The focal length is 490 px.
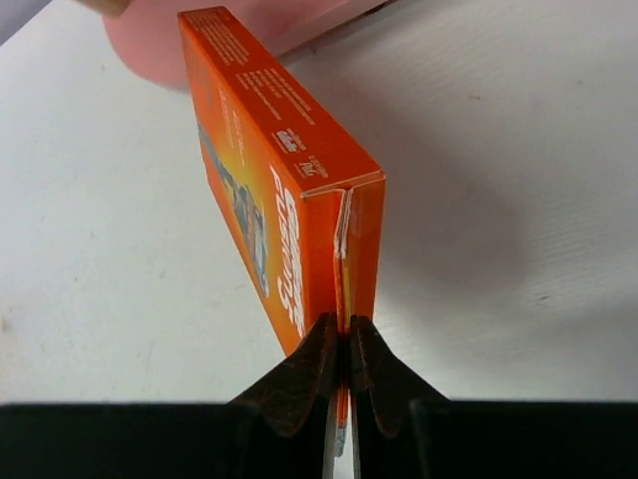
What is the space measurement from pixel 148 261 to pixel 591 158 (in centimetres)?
28.6

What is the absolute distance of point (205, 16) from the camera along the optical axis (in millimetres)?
234

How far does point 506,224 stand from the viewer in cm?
22.7

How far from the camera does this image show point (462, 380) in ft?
0.762

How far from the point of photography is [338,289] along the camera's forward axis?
0.132 metres

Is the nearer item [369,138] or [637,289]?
[637,289]

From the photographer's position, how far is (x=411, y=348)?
0.811 feet

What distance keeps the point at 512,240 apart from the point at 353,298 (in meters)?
0.120

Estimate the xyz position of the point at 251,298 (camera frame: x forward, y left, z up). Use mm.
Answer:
(303, 42, -36)

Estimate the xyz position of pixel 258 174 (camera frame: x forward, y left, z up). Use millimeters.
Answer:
(162, 20, 21)

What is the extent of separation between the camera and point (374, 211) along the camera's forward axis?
0.427ft

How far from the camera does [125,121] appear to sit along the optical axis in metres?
0.376

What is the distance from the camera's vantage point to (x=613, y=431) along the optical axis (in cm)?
3.0

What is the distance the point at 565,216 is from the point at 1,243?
1.535 ft

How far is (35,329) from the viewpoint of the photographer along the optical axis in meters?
0.420

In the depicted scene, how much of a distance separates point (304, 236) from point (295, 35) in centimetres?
18.0

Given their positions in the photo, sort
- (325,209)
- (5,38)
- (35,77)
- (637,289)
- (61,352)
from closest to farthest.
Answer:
(325,209) < (637,289) < (61,352) < (35,77) < (5,38)

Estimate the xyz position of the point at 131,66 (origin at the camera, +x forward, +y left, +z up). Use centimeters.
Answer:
(33.3, 12.4, 11.5)

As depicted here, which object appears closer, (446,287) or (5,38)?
(446,287)

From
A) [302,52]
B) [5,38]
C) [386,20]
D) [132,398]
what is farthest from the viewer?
[5,38]

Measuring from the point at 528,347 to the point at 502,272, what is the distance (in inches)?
1.45

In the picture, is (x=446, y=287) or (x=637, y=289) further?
(x=446, y=287)

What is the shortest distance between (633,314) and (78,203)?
15.31 inches
